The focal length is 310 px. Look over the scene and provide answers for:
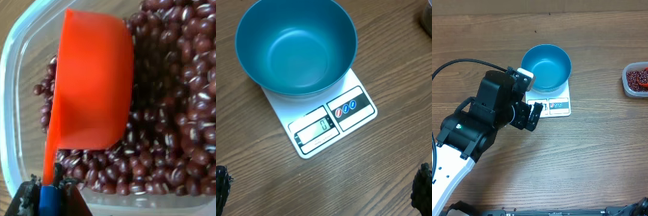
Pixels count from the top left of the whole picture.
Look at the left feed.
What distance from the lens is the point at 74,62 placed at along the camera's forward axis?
12.0 centimetres

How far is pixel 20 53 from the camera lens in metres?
0.192

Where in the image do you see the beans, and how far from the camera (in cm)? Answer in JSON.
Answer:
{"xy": [191, 114], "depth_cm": 13.1}

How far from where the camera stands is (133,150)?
0.152 m

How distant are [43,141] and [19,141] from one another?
0.016 m

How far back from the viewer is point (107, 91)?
124 millimetres

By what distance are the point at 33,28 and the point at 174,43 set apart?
0.083m

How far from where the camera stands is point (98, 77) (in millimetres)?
122

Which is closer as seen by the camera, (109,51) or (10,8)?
(109,51)

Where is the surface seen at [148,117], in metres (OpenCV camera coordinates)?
(0.018, 0.004, 0.148)

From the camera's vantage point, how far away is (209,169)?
0.121m

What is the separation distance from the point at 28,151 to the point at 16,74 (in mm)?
49

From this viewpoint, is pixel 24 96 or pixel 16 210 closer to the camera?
pixel 16 210

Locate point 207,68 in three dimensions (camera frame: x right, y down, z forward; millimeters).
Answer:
(39, -16, 130)

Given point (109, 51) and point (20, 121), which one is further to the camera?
point (20, 121)

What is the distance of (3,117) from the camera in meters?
0.191

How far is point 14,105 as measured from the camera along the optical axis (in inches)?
7.70

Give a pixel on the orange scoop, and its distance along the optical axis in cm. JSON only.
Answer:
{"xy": [89, 86], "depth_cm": 12.1}
